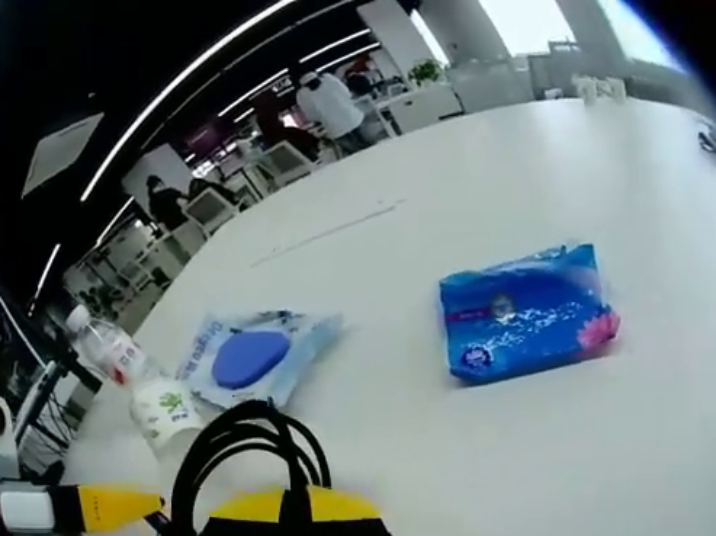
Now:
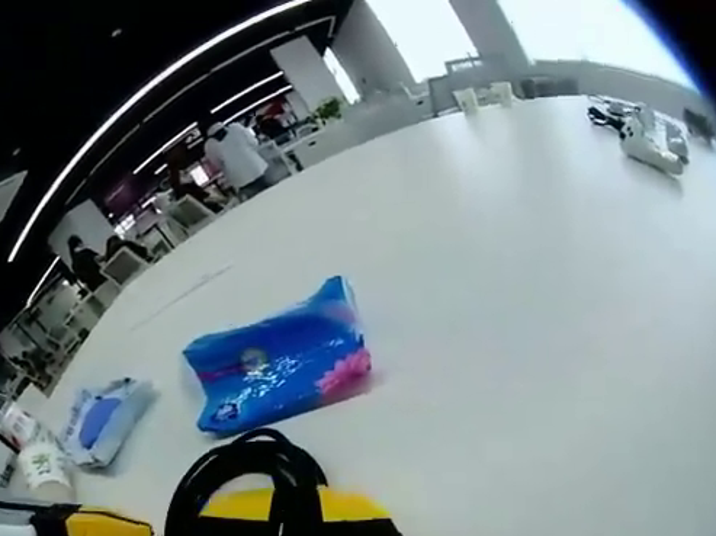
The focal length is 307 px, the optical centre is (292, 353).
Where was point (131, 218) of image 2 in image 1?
[208, 164]
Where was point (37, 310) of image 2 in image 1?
[106, 249]
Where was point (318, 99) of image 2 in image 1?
[412, 60]
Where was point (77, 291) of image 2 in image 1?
[151, 232]
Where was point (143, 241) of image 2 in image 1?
[226, 185]
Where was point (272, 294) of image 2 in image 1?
[471, 243]
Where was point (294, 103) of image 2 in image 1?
[380, 62]
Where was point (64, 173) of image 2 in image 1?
[142, 117]
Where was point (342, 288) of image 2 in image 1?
[593, 256]
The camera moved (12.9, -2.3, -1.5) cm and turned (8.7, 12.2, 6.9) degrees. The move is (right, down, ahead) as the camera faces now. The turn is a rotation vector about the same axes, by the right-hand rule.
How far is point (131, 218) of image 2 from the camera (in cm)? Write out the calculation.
In image 1: (208, 164)
Lens distortion: too large to triangulate
Depth ≈ 327.1 cm
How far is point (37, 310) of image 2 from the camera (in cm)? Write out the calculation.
In image 1: (106, 249)
Lens distortion: too large to triangulate
Depth ≈ 408.3 cm
